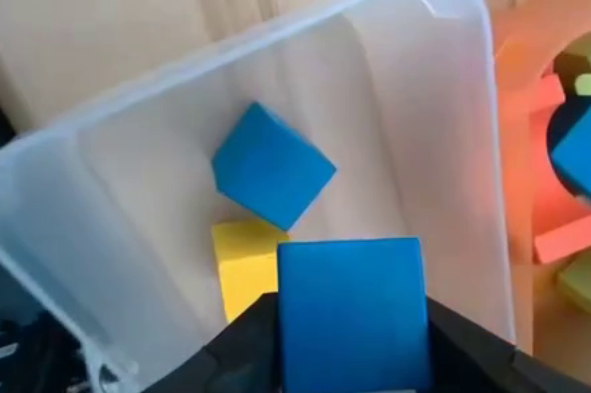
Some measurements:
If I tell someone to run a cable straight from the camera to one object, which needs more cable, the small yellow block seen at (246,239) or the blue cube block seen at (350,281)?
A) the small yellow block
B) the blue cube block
A)
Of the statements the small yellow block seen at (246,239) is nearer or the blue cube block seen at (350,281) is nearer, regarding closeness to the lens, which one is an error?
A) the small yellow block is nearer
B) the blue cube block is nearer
A)
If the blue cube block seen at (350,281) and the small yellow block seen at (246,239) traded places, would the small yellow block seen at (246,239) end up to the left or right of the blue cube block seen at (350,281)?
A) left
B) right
B)
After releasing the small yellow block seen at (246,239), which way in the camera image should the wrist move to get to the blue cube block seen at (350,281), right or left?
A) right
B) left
A)
